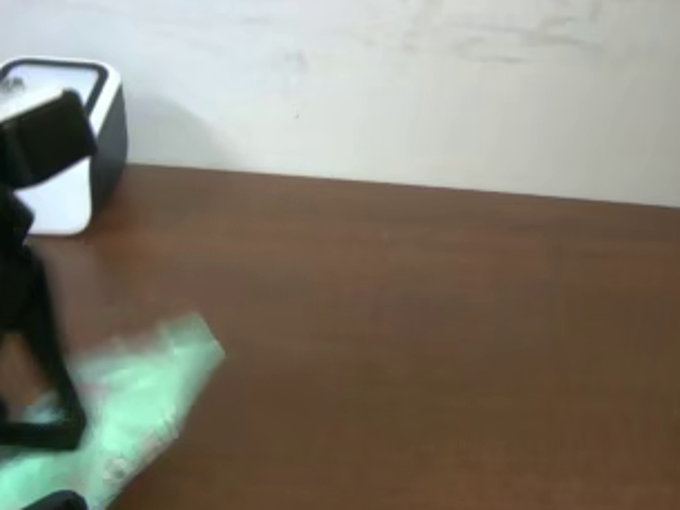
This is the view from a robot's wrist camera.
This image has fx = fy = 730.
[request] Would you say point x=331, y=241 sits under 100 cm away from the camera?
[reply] Yes.
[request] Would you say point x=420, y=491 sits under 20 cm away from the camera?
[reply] No.
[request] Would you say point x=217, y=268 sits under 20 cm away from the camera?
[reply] No.
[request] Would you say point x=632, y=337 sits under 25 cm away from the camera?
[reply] No.
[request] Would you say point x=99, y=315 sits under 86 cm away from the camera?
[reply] Yes.
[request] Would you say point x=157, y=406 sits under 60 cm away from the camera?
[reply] Yes.
